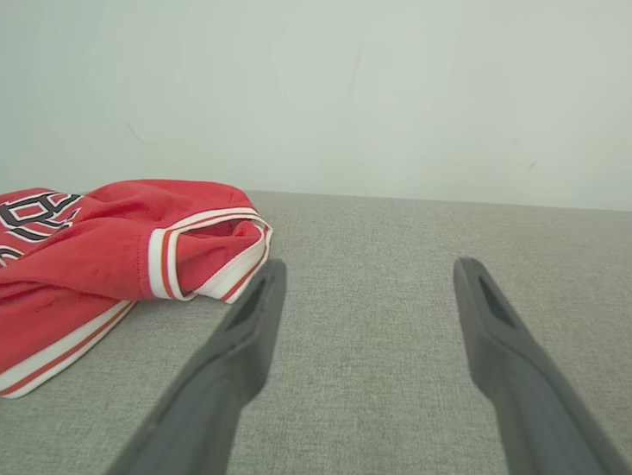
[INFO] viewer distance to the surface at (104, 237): 266 mm.
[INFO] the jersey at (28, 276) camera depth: 238 mm.
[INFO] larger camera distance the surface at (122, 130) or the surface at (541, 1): The surface at (122, 130).
